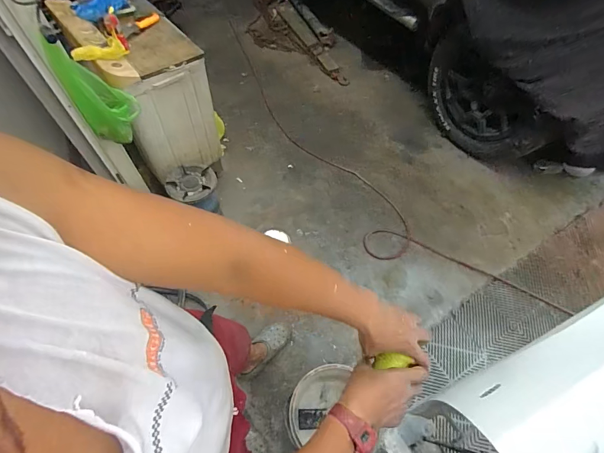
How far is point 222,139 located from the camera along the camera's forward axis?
2.15 meters

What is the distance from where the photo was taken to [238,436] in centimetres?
75.4

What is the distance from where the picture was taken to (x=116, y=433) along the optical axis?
242mm

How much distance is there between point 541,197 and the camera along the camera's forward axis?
2.01 m

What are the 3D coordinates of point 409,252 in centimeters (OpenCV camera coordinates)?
(55.5, 13.3, 182.3)

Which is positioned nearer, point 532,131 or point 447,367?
point 447,367

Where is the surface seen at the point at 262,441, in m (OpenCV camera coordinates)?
(-0.145, 0.797, 1.306)

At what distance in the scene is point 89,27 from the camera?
54.95 inches

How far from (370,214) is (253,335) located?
34.81 inches

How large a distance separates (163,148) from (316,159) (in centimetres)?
91.4

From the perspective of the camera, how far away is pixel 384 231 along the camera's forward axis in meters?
1.88

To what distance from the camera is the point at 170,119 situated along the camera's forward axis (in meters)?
1.46

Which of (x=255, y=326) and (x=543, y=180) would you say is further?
(x=543, y=180)

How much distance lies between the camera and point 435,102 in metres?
2.23

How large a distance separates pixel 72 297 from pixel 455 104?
230.2 centimetres

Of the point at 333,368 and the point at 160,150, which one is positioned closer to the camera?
the point at 333,368

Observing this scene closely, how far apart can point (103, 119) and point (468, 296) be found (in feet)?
5.61

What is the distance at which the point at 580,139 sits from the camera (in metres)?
1.69

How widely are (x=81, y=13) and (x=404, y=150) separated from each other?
5.664 ft

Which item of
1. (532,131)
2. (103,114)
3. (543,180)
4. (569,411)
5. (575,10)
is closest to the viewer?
(569,411)

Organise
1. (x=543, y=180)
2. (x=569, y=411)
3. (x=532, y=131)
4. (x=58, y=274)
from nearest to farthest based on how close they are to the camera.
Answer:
(x=58, y=274) < (x=569, y=411) < (x=532, y=131) < (x=543, y=180)

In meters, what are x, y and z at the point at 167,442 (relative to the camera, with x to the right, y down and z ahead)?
(-0.124, 0.199, 0.325)

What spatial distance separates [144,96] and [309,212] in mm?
956
